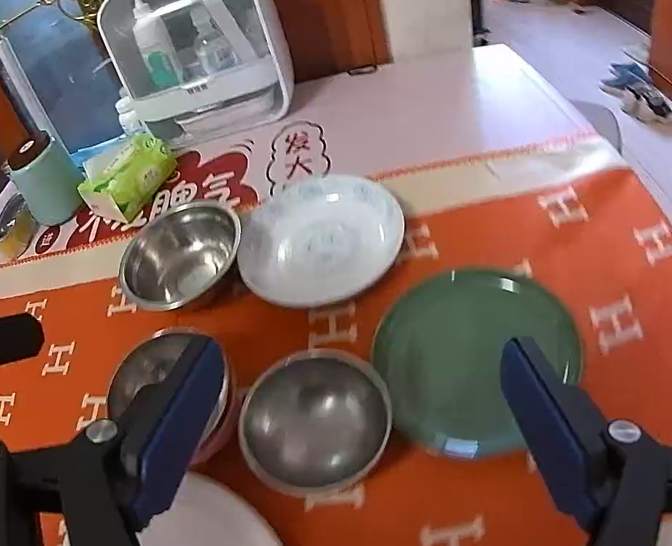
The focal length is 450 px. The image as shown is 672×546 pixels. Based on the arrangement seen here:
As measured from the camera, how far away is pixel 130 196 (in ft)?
1.882

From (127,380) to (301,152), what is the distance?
391 mm

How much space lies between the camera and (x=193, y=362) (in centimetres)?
10.4

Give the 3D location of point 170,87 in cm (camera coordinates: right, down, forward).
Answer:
(-25.2, -27.0, 58.6)

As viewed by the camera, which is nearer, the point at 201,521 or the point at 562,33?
the point at 201,521

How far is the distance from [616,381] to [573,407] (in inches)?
11.73

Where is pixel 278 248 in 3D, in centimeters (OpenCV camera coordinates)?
(-6.3, -2.6, 48.1)

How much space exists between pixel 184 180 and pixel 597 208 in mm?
559

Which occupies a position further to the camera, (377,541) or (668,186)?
(668,186)

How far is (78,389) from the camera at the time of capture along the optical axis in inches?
16.79

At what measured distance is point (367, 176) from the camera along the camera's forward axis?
53.7cm

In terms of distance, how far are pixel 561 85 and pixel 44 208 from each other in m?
2.131

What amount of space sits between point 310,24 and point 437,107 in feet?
0.917

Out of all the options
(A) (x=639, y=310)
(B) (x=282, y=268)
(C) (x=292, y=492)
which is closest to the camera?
(C) (x=292, y=492)

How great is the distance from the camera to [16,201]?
2.122 ft

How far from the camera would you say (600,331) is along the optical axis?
340 mm

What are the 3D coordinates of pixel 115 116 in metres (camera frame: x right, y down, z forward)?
(-0.467, -0.311, 0.796)

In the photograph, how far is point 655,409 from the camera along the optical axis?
28.2cm

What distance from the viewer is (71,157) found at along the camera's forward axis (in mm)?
657

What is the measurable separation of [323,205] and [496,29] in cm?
248.5

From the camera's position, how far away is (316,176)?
0.559m

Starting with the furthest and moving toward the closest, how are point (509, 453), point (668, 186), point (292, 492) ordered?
1. point (668, 186)
2. point (509, 453)
3. point (292, 492)
